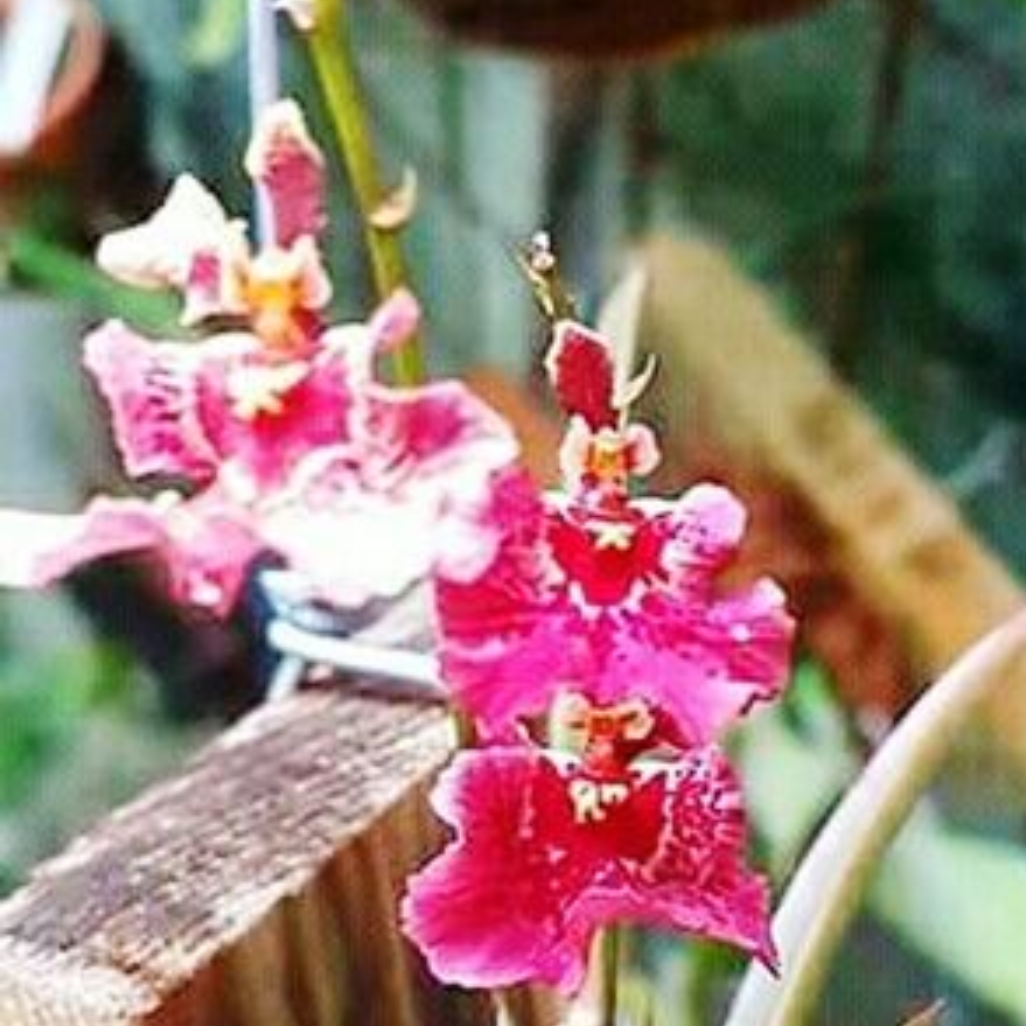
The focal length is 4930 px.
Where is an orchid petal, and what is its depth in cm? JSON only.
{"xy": [579, 863], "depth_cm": 30.8}
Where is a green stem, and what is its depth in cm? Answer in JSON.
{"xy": [355, 120], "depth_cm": 30.8}
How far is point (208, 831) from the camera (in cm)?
36.6
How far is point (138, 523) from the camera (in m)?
0.293
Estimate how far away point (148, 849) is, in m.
0.364
